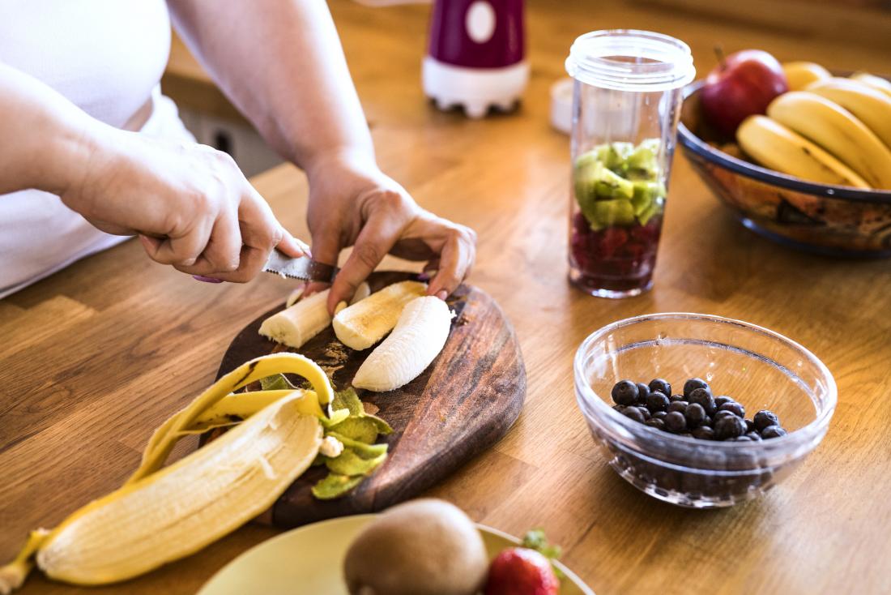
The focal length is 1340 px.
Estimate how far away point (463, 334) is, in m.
0.834
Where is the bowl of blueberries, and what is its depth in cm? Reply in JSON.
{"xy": [702, 406], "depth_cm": 72.6}
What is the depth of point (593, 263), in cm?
90.5
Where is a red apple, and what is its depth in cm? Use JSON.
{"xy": [741, 88], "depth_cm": 101.4}
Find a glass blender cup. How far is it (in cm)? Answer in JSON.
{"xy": [622, 156], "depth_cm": 87.7}
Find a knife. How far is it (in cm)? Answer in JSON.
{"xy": [300, 267], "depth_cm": 85.3}
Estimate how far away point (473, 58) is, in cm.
120.3
